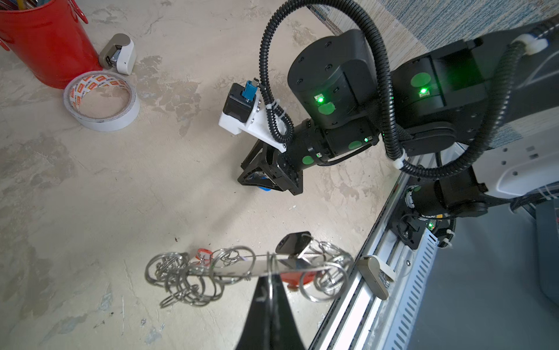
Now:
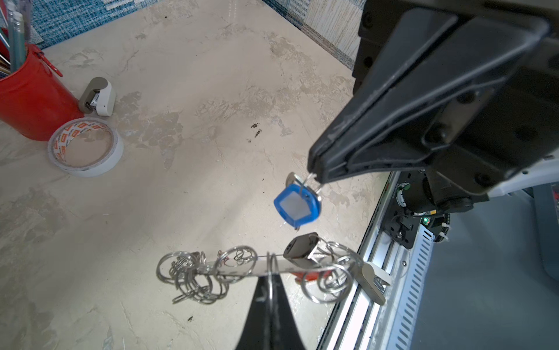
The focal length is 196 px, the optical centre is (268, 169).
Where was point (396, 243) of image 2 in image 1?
[401, 243]
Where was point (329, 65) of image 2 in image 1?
hidden
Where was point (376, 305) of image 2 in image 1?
[377, 300]
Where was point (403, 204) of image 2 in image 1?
[412, 205]
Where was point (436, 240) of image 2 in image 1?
[440, 245]
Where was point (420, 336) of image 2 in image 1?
[418, 336]
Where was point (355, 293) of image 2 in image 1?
[358, 286]
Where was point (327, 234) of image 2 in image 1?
[335, 224]
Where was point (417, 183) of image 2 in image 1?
[427, 186]
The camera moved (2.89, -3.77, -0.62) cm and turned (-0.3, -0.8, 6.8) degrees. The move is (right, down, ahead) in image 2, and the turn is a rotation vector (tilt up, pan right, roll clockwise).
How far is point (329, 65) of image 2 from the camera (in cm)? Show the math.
Same point in image 1: hidden, so can't triangulate
Estimated depth ≈ 56.8 cm
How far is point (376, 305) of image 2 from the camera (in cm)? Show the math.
Same point in image 1: (377, 300)
Lens distortion: small, but non-square pixels can throw off triangulation
Estimated depth ≈ 34.7 cm
